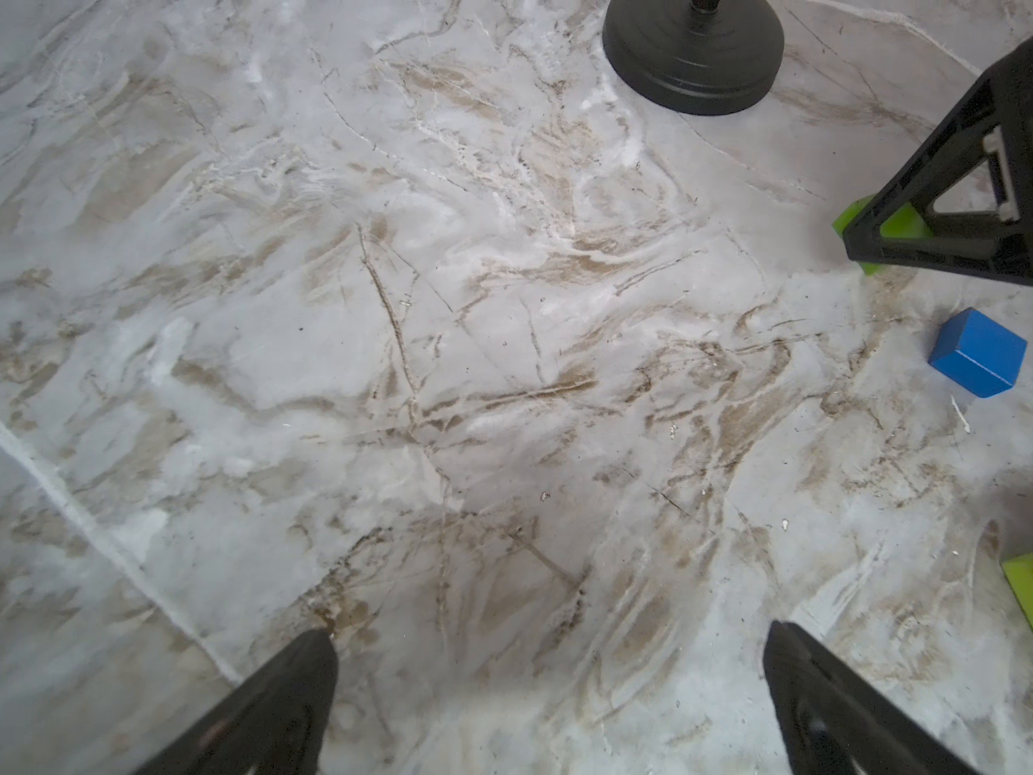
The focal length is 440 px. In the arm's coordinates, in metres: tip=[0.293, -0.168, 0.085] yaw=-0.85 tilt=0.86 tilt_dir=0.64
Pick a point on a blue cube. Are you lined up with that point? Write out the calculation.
Blue cube: at (981, 351)
Spot straight below the gripper: (529, 634)
Offset right in the picture ≈ 0.214 m
Offset up in the picture ≈ 0.113 m
Picture right, in the arm's axes = (cos(yaw), sin(yaw)) = (cos(-0.85), sin(-0.85)) = (0.660, -0.751)
Picture up, in the arm's axes = (-sin(yaw), cos(yaw)) = (0.751, 0.660)
Move = offset right × picture right + offset up × picture up = 0.214 × (0.660, -0.751) + 0.113 × (0.751, 0.660) = (0.226, -0.086) m
Goal = tip + move = (0.293, -0.168) + (0.226, -0.086) = (0.519, -0.254) m
Length of the move = √(0.226² + (-0.086)²) = 0.242 m
Lined up (within 0.02 m)? 0.242 ≥ 0.02, so no
